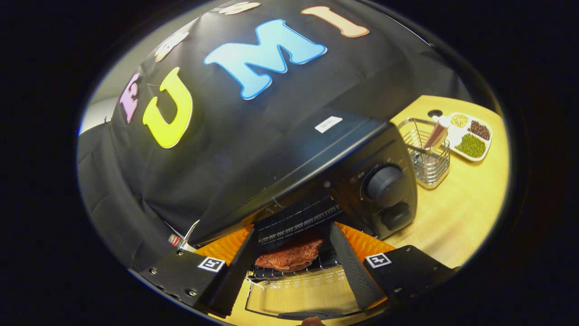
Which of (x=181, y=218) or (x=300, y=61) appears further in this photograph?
(x=181, y=218)

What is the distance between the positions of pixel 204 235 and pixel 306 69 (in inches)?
19.53

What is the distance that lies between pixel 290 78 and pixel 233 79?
0.580 ft

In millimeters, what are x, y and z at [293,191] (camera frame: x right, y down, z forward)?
(2, 21, 106)

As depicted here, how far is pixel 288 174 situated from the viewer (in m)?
0.128

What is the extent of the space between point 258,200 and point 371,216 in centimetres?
11.4

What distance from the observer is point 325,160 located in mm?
103

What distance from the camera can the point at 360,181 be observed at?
0.341 ft

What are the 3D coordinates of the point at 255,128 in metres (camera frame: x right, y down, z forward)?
(-0.109, -0.130, 0.422)

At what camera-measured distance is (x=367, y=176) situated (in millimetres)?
102

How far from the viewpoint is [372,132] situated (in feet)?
0.296

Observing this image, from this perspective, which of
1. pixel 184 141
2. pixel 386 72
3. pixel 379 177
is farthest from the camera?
pixel 184 141

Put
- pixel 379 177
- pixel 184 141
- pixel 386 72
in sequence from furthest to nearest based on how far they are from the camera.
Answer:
pixel 184 141 → pixel 386 72 → pixel 379 177

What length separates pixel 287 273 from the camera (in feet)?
0.628

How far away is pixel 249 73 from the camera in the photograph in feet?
1.124

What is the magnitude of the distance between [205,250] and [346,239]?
0.370ft

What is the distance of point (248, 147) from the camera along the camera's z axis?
449 millimetres

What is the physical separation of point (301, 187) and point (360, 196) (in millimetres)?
53

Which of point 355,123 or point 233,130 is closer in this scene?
point 355,123

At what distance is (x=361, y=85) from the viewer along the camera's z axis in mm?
347

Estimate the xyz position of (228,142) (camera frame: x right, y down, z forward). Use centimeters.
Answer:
(-20.5, -8.7, 44.2)

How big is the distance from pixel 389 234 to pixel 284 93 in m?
0.445
